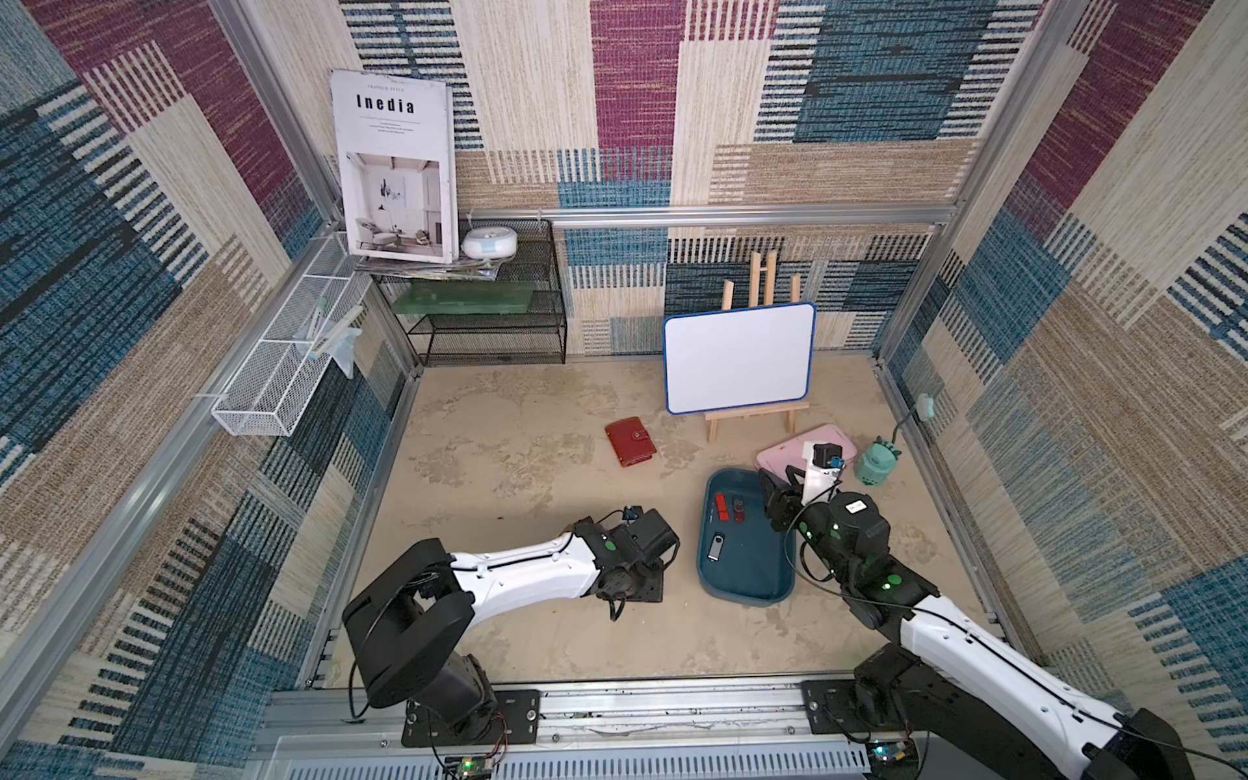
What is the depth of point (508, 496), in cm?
99.9
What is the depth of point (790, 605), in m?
0.86
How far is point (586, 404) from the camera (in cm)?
114.4
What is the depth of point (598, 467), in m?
1.04
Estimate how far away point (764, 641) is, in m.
0.82
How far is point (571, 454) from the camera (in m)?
1.06
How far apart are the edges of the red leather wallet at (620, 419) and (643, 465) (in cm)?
11.6
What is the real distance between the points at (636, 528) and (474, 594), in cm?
26.6
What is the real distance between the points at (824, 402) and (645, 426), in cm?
42.4
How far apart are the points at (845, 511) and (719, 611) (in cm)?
34.9
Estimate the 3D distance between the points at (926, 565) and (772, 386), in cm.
43.0
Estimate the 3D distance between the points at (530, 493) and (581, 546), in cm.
43.1
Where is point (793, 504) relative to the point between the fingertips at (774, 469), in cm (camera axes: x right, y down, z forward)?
-0.2, 3.7, -10.1
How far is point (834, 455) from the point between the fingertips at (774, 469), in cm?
14.3
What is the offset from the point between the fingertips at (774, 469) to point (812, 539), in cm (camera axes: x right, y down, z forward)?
1.7, 8.1, -12.5
